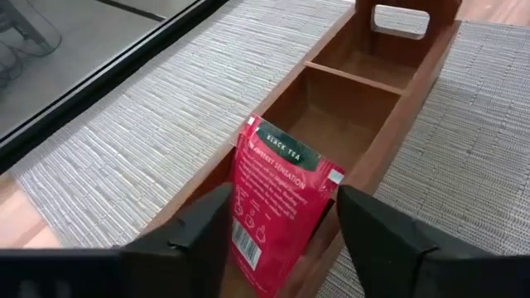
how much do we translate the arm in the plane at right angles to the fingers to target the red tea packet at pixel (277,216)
Left: 0.2 inches; down: 0.4 inches
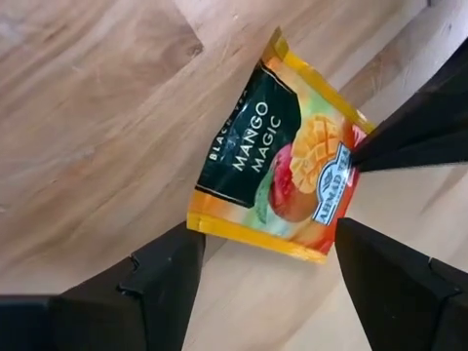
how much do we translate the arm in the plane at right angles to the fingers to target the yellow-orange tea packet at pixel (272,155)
Left: 0.1 inches; up: 1.1 inches
